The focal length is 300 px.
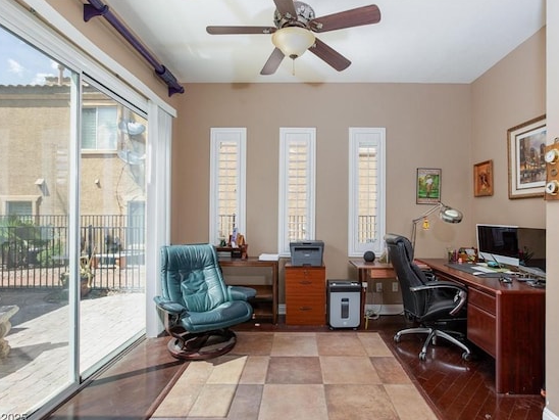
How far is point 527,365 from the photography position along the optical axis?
215 cm

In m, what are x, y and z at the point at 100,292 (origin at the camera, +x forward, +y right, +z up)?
(2.72, -1.55, -0.72)

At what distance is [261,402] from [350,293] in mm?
1642

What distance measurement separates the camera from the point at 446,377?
2.42 metres

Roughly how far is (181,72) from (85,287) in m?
2.66

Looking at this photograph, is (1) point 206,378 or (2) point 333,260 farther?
(2) point 333,260

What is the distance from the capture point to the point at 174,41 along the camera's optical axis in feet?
10.1

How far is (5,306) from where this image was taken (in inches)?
73.4

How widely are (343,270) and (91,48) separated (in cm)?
341

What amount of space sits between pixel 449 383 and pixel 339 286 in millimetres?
1388

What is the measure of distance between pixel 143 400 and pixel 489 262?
136 inches

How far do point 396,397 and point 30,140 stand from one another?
3025 mm

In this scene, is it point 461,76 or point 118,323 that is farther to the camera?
point 461,76

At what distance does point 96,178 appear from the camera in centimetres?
268

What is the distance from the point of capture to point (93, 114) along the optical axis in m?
2.63

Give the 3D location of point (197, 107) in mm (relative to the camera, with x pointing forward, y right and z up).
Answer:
(4095, -1075, 1350)

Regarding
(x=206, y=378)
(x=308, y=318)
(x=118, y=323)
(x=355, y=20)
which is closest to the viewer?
(x=355, y=20)

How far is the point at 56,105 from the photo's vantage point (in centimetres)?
221

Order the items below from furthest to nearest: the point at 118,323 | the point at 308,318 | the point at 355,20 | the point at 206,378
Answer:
the point at 308,318, the point at 118,323, the point at 206,378, the point at 355,20

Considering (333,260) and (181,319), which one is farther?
(333,260)

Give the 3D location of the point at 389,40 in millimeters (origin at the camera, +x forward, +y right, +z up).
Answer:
(2921, 1078, 1654)

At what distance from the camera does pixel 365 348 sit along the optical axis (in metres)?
2.94

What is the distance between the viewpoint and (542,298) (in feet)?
7.00
